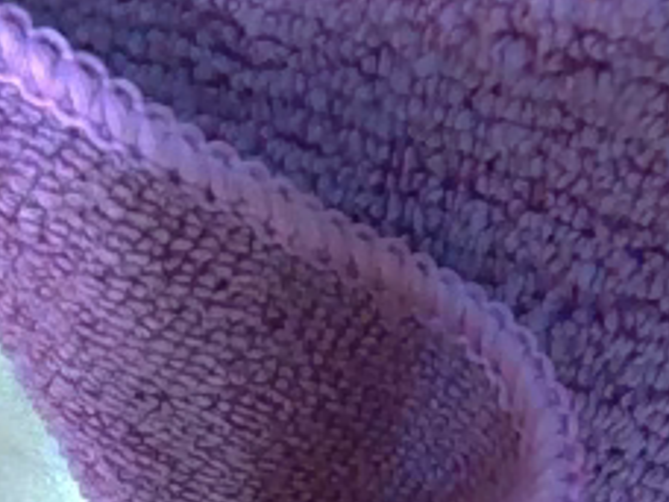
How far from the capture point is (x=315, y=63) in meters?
0.08

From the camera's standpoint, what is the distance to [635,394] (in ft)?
0.28

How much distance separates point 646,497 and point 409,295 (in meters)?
0.03

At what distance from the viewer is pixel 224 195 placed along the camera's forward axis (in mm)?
78

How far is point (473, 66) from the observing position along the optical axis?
0.257 ft

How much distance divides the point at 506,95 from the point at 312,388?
3.0 centimetres

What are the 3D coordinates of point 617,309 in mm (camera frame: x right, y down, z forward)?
(24, 5, 84)

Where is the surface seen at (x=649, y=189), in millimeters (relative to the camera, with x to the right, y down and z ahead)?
(26, -5, 80)

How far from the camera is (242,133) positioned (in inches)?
3.15

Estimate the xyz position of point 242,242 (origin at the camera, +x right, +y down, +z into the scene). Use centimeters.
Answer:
(-0.8, -0.1, 8.0)

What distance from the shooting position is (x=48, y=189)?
0.08 meters

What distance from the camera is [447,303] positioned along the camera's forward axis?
8.1cm

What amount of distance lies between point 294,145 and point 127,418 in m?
0.03

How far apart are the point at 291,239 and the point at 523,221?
20 millimetres

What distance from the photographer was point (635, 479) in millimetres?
88

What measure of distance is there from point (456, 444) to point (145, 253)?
0.03 metres

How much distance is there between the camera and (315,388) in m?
0.09

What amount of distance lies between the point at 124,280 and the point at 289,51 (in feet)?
0.08
